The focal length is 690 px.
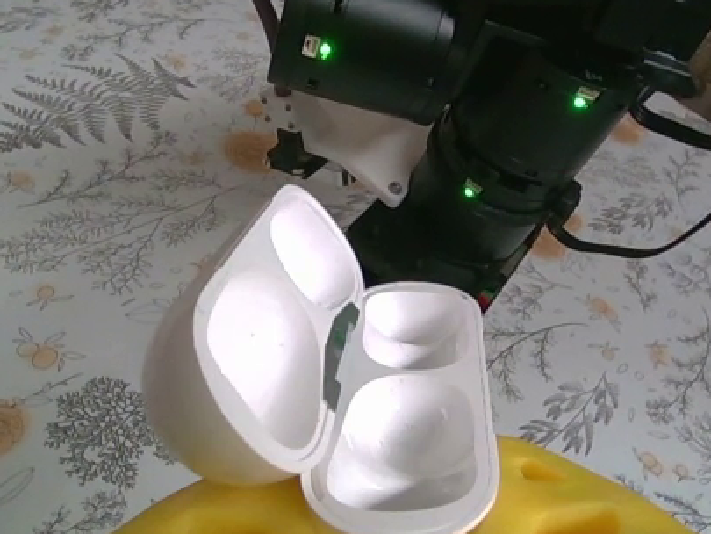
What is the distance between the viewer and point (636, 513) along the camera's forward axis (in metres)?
0.069

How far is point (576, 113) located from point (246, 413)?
18.7 centimetres

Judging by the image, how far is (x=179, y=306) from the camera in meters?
0.072

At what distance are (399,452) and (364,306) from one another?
3.0 centimetres

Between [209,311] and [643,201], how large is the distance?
0.569 metres

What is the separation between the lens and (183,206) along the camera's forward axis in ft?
1.449

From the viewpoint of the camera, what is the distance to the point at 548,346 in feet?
1.412

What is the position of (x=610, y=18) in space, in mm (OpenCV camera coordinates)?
(72, -70, 187)

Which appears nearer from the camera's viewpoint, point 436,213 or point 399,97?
point 399,97

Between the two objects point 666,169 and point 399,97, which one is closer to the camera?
point 399,97

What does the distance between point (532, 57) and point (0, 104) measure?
394mm

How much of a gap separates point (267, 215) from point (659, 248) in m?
0.460

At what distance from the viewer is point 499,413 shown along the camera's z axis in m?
0.386

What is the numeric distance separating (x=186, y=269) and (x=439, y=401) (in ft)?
1.110

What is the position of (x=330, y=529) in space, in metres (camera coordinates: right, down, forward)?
(-0.002, 0.025, 0.068)

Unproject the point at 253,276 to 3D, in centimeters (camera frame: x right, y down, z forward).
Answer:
(-1.2, 0.1, 8.3)

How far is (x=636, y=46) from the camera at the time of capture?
7.61 inches

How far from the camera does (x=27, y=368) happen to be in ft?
1.117

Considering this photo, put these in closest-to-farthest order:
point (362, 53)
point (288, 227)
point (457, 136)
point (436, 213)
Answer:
1. point (288, 227)
2. point (362, 53)
3. point (457, 136)
4. point (436, 213)

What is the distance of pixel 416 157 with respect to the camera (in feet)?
0.973

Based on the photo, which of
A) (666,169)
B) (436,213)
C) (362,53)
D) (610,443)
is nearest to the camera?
(362,53)

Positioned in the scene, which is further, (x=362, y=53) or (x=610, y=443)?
(x=610, y=443)

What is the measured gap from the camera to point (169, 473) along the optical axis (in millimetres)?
321
